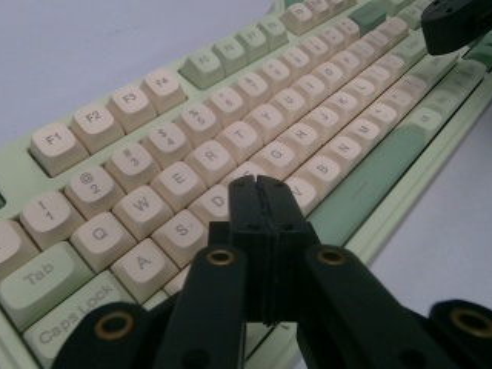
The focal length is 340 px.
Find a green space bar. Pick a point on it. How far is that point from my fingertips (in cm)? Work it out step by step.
Where the fingertips would meet: pixel (248, 206), depth: about 11.4 cm
Green space bar: pixel (343, 211), depth: about 14.1 cm
Forward = object depth - fingertip depth = 14.1 - 11.4 = 2.7 cm
Right of the fingertips: about 4.3 cm
Down from the fingertips: about 0.4 cm
Total distance = sqrt(forward^2 + right^2 + down^2) = sqrt(2.7^2 + 4.3^2 + 0.4^2) = 5.1 cm
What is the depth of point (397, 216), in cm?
15.0
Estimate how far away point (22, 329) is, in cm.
10.7
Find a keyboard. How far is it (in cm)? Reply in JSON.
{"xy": [314, 102], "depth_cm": 18.0}
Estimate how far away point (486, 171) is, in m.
0.199
